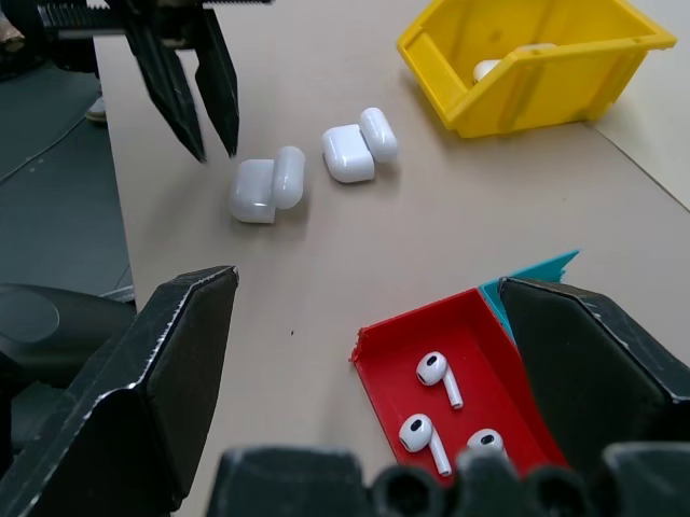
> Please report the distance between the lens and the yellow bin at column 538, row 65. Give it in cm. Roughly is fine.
30 centimeters
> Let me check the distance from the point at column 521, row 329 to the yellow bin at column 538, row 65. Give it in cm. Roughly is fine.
27 centimeters
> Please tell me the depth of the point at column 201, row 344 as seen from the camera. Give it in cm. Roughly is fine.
7 centimeters
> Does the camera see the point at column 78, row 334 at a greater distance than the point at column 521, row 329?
yes
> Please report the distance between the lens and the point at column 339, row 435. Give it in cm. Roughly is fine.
21 centimeters
